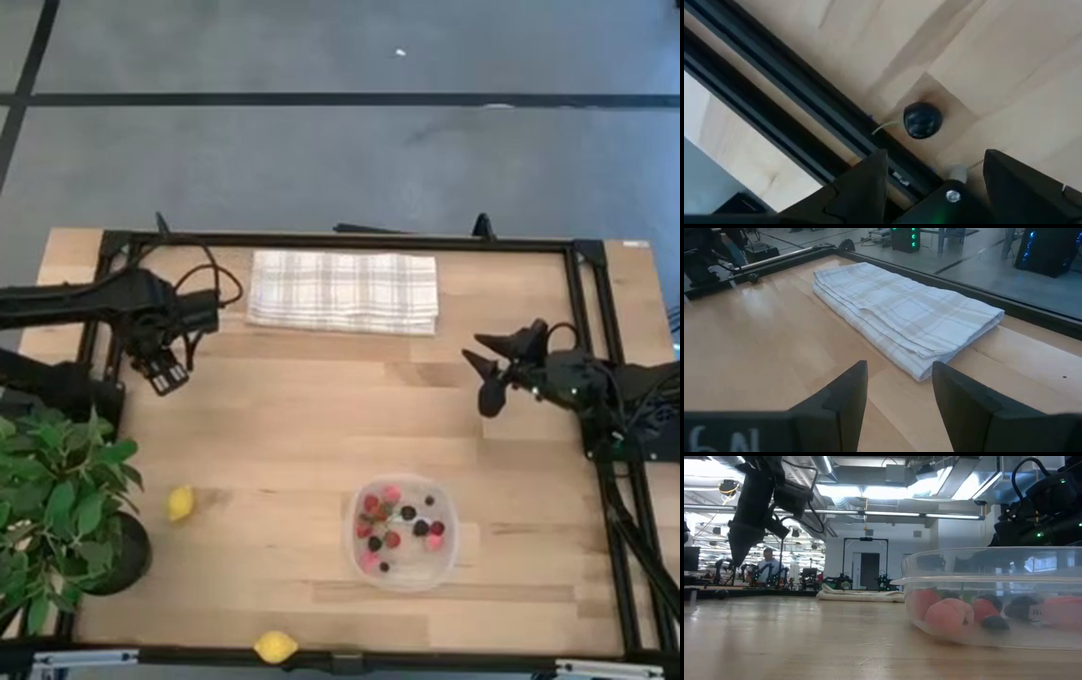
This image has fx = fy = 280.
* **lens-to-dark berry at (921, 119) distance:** 15 cm.
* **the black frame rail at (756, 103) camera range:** 20 cm.
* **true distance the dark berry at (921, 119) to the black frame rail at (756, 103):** 12 cm.
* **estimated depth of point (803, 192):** 26 cm.
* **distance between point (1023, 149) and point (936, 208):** 6 cm.
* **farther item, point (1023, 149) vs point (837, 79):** Point (837, 79).
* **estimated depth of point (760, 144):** 25 cm.
